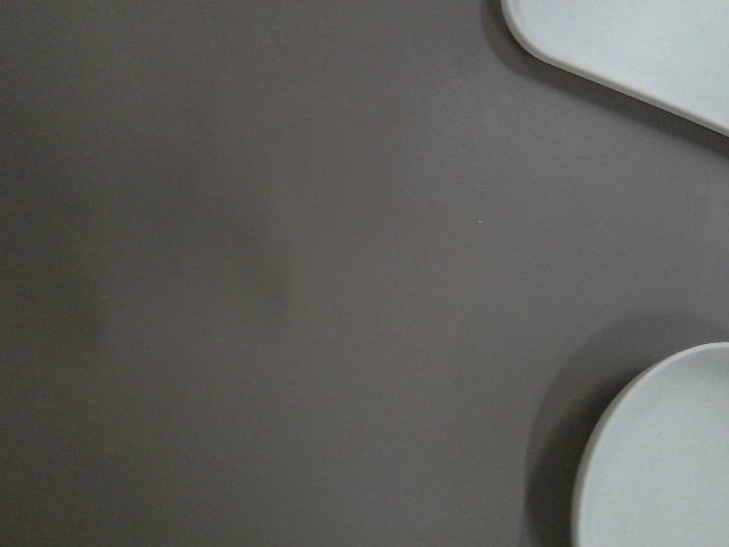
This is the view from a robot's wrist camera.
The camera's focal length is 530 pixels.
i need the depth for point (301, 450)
Around 25.9 centimetres.

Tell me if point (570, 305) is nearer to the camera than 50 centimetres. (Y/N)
Y

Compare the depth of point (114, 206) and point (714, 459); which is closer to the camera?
Point (114, 206) is nearer the lens.

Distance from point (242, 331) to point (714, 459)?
Straight line: 29.1 centimetres.

